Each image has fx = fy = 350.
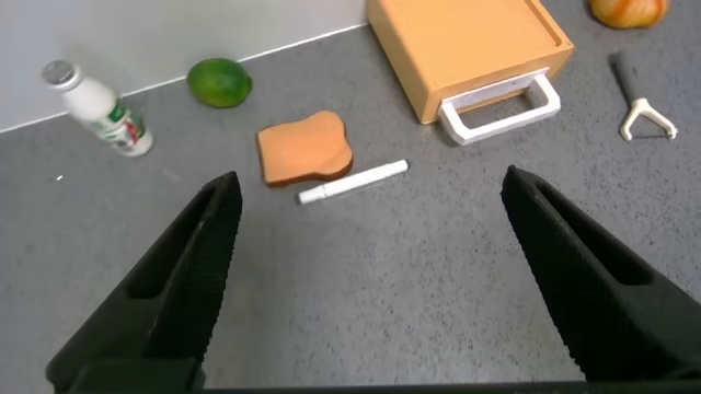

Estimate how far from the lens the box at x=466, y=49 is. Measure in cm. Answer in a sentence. The box at x=466, y=49 appears at a camera distance of 43.3 centimetres.
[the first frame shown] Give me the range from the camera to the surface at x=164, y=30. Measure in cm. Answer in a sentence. Seen from the camera, the surface at x=164, y=30 lies at a depth of 45.6 centimetres.
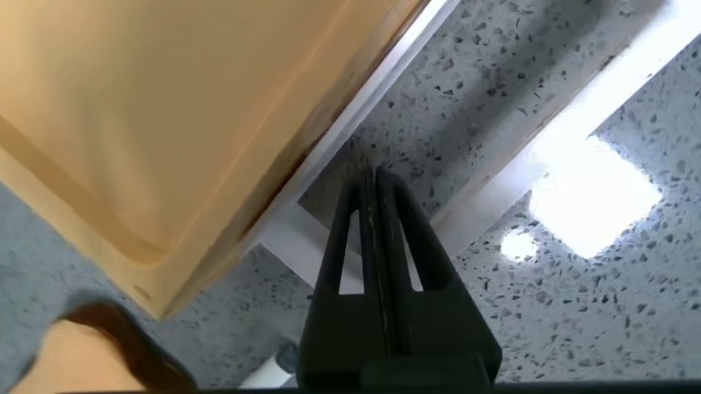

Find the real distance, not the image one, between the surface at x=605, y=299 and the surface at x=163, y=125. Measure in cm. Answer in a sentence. The Euclidean distance from the surface at x=605, y=299 to the surface at x=163, y=125 measures 17.2 centimetres.
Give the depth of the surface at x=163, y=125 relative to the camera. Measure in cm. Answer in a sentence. The surface at x=163, y=125 sits 8.5 centimetres from the camera.
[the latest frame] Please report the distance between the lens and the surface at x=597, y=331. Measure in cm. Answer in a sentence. Looking through the camera, the surface at x=597, y=331 is about 14.7 centimetres away.
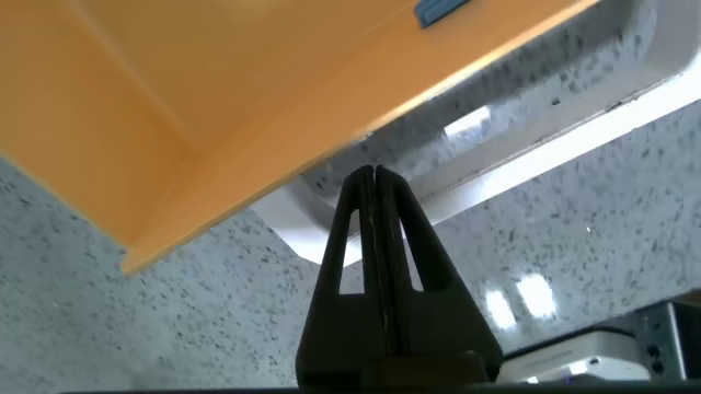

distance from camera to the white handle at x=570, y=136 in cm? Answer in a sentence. The distance from the camera to the white handle at x=570, y=136 comes out to 12.9 centimetres.
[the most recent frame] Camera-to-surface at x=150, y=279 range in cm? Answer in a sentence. In camera coordinates, the surface at x=150, y=279 has a depth of 18.1 centimetres.
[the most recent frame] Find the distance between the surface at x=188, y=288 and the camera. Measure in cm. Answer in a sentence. The surface at x=188, y=288 sits 18.6 centimetres from the camera.
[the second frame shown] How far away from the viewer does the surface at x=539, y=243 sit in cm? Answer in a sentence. From the lens, the surface at x=539, y=243 is about 14.4 centimetres away.
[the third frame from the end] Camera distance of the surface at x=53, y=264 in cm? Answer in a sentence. Looking through the camera, the surface at x=53, y=264 is about 43.5 centimetres away.
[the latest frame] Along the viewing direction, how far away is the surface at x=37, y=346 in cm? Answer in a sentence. The depth of the surface at x=37, y=346 is 20.7 centimetres.
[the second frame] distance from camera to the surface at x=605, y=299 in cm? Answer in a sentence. The distance from the camera to the surface at x=605, y=299 comes out to 14.4 centimetres.
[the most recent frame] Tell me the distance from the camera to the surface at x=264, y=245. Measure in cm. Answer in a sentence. Relative to the camera, the surface at x=264, y=245 sits at a depth of 17.1 centimetres.
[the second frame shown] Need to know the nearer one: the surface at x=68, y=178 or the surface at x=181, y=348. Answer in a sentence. Looking at the surface at x=68, y=178 and the surface at x=181, y=348, the camera sits closer to the surface at x=68, y=178.
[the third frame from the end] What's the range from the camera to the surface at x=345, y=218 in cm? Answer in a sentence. Seen from the camera, the surface at x=345, y=218 lies at a depth of 44.2 centimetres.
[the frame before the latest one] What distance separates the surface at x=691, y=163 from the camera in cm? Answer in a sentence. The estimated depth of the surface at x=691, y=163 from the camera is 12.6 centimetres.
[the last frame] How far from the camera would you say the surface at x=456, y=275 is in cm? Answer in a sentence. The surface at x=456, y=275 has a depth from the camera of 8.8 centimetres.
